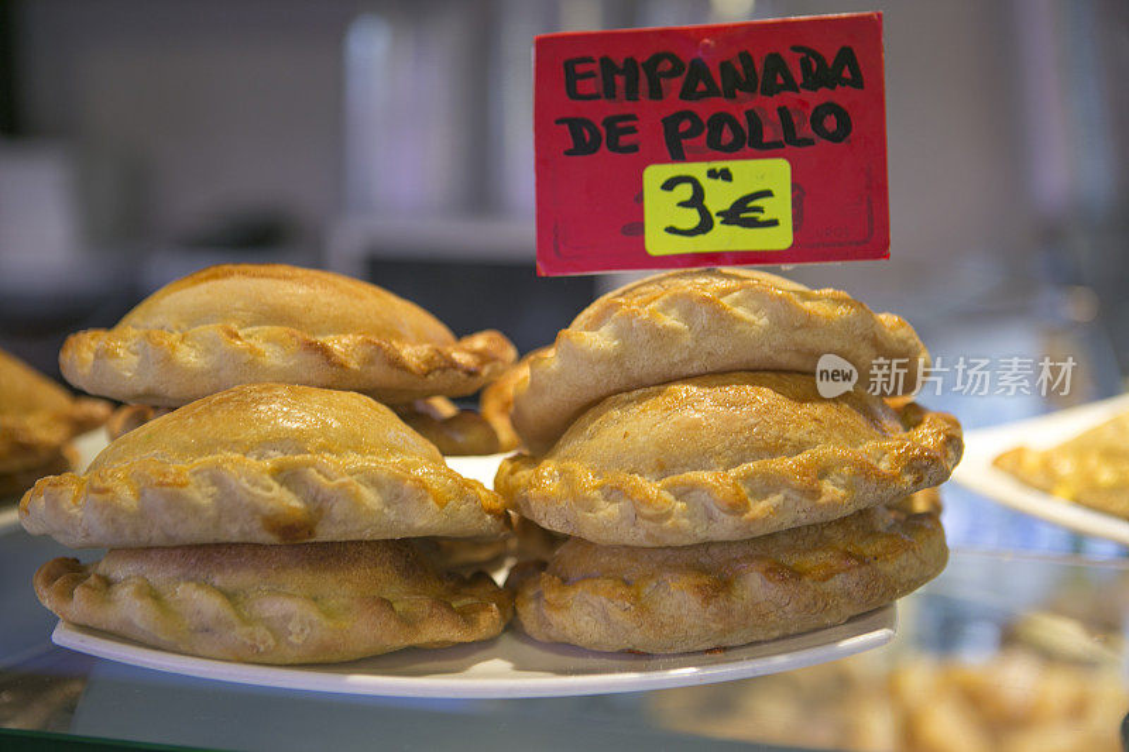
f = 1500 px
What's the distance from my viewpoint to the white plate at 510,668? around 44.0 cm
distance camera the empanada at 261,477 around 41.7 cm
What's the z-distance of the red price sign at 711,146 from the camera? around 48.0 cm
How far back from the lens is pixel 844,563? around 44.7 cm
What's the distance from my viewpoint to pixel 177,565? around 44.2 cm
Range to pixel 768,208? around 48.1 cm
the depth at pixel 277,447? around 43.2 cm
